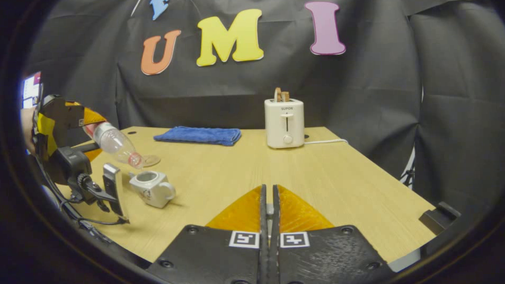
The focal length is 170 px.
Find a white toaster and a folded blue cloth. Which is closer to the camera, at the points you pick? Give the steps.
White toaster: pixel (284, 123), depth ~ 56.3 cm
Folded blue cloth: pixel (198, 134), depth ~ 68.7 cm
Comparison: 56.3 < 68.7
Closer to the camera: white toaster
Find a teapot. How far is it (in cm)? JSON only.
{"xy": [151, 187], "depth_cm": 21.3}
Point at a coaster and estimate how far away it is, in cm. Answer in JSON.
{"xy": [151, 160], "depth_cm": 44.8}
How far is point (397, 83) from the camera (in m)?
0.625
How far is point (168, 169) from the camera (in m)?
0.410
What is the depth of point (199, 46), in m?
0.837
